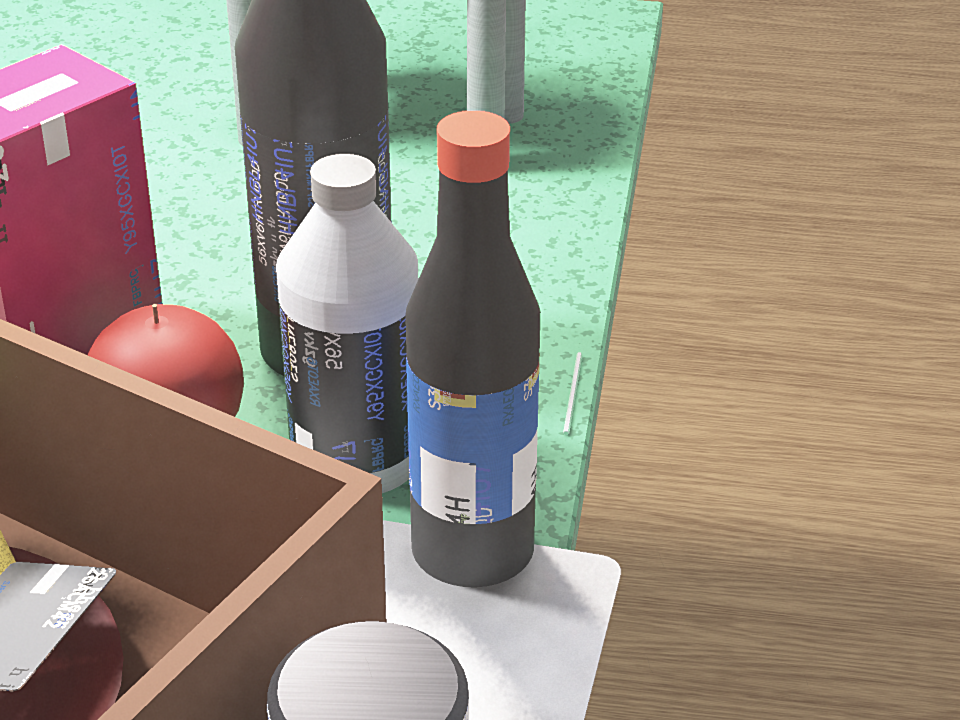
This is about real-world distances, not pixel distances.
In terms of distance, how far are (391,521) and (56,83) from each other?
0.920ft

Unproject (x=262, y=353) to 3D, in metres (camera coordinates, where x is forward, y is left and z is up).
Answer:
(1.020, 0.121, 0.004)

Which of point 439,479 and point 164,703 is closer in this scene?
point 164,703

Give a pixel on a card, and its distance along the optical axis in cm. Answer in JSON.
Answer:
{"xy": [41, 613], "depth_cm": 78.0}

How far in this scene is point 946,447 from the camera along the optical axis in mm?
2333

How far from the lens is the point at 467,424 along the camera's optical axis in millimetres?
814

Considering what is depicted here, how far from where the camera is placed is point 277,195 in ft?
3.075

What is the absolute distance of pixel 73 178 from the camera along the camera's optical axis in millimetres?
933

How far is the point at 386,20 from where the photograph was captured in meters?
1.361

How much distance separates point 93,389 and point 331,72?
0.654ft

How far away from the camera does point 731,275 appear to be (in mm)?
2647

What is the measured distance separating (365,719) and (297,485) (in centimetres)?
13.7

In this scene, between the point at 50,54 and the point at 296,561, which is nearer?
the point at 296,561

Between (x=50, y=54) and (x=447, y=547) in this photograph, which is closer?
(x=447, y=547)

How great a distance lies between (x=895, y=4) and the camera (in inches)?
132.43

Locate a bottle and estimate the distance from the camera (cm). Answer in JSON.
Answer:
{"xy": [473, 371], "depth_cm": 79.7}

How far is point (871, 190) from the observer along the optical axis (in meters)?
2.837

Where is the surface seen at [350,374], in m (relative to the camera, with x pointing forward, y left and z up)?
(0.881, 0.062, -0.007)

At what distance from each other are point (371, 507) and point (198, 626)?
10.0 centimetres
